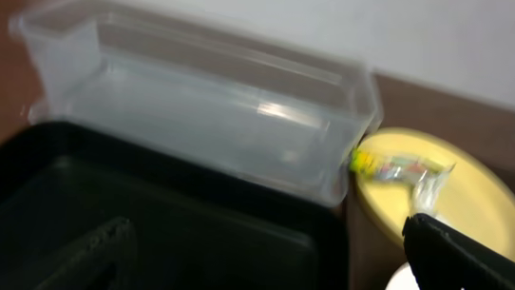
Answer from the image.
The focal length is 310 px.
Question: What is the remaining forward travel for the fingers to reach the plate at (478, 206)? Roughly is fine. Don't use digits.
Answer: one hundred ninety-seven millimetres

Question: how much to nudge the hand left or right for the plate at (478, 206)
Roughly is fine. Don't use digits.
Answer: two hundred thirty-six millimetres to the right

